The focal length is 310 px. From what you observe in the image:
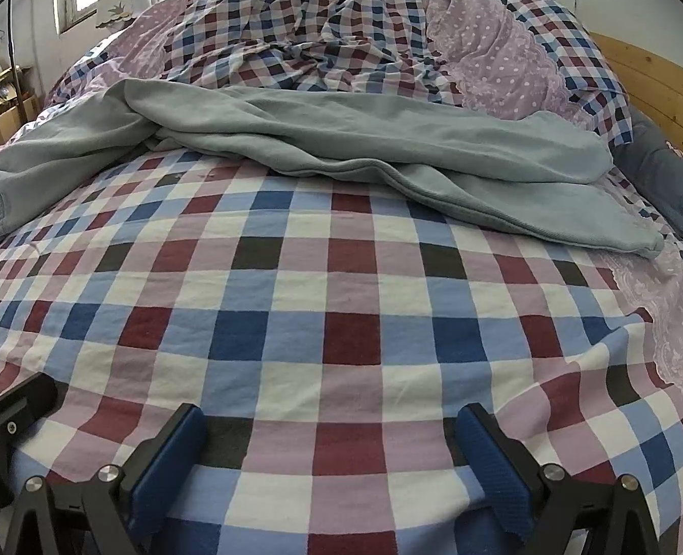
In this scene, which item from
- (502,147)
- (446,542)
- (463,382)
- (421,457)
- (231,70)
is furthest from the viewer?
(231,70)

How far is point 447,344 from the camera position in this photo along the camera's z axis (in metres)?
0.13

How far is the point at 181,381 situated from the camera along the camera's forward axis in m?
0.11

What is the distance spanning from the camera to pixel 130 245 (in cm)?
16.7

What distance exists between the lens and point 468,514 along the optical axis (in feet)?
0.23

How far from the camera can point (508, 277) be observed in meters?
0.16

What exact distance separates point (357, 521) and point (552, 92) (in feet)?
2.00

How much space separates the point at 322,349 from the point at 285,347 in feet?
0.05

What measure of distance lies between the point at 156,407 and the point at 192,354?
28mm

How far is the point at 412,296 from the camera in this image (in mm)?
147

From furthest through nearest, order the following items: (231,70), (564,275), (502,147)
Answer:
(231,70) → (502,147) → (564,275)

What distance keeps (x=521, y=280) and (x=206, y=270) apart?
0.573ft

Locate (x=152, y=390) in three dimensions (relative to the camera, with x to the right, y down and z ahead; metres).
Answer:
(-0.078, 0.044, 0.105)

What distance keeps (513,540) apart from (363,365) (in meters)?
0.09

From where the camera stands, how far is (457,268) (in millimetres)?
162

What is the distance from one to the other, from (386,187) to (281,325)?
0.13 metres

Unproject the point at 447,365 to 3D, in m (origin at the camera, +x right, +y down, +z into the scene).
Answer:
(0.045, 0.036, 0.122)

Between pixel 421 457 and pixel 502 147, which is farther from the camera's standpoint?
pixel 502 147

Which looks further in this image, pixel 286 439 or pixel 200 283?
pixel 200 283

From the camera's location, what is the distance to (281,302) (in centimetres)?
14.0

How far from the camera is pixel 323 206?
0.626 feet

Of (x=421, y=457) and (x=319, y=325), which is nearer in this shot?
(x=421, y=457)

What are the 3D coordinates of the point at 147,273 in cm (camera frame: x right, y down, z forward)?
(-10.7, -0.5, 15.0)
